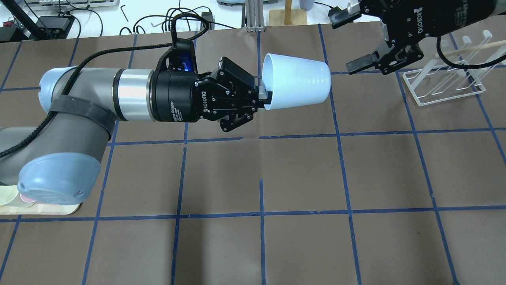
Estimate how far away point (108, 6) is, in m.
1.293
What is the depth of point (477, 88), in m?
0.910
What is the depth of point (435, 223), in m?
0.750
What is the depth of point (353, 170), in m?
0.827
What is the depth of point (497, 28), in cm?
100.8
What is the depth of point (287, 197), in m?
0.800
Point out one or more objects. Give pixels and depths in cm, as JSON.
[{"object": "aluminium frame post", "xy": [255, 8], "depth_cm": 97.3}, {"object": "black allen key", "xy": [122, 11], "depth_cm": 127.8}, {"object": "blue cup on desk", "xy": [306, 5], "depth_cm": 117.9}, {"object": "wooden mug tree stand", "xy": [288, 16], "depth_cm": 114.6}, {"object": "black power brick", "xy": [52, 23], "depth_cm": 122.9}]
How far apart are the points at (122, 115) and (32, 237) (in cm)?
68.8
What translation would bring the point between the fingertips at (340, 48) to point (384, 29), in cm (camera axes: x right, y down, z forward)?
5.4, -1.9, -1.9
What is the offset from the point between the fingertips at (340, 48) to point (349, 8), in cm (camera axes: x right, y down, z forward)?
-0.5, -3.2, -5.2
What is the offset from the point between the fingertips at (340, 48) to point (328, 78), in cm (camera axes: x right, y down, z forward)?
-2.5, 5.1, -2.8
